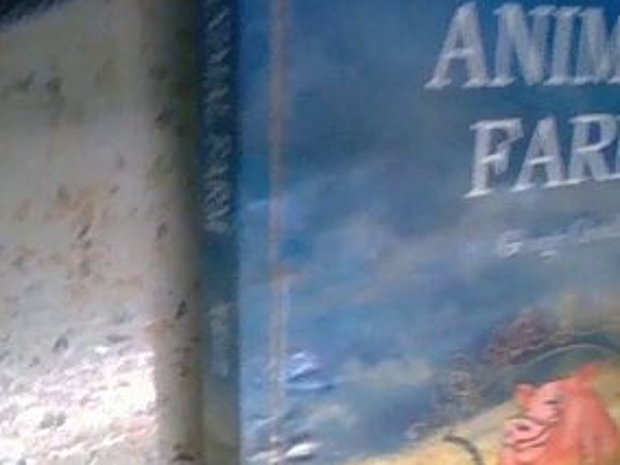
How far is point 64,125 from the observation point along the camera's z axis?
0.119 metres

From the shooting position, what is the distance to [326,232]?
0.131 metres

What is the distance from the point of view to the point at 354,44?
0.126 metres

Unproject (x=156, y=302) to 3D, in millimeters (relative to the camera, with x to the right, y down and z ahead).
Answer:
(-24, 11, 133)

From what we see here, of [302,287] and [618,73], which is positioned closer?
[302,287]

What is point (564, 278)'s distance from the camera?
0.540 feet

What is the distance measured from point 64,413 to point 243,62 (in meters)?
0.059

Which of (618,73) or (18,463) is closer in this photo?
(18,463)

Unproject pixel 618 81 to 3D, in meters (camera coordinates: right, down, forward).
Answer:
(0.058, -0.029, 0.158)

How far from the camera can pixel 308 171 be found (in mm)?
127

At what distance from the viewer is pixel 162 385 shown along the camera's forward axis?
0.451ft

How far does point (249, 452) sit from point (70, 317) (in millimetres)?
34

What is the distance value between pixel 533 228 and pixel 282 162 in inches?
2.23

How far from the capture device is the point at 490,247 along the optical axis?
0.497 ft

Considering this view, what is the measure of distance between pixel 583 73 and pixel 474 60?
0.089ft

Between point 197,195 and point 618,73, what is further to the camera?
point 618,73

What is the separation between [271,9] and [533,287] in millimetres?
77

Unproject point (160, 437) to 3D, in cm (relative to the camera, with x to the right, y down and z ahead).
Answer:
(-2.4, 3.4, 13.9)

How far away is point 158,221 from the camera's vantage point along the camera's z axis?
0.427 ft

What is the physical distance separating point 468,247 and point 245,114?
0.051 metres

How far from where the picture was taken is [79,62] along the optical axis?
0.387ft
